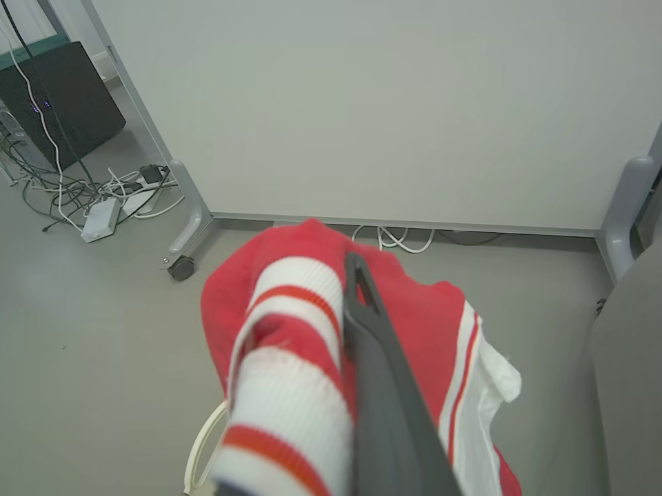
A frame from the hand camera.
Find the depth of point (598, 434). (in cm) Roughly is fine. 46 centimeters
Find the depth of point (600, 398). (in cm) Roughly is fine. 38 centimeters
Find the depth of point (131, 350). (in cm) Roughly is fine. 75 centimeters
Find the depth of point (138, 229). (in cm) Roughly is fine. 111 centimeters
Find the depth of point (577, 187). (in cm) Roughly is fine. 59 centimeters
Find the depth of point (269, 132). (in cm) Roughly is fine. 71 centimeters
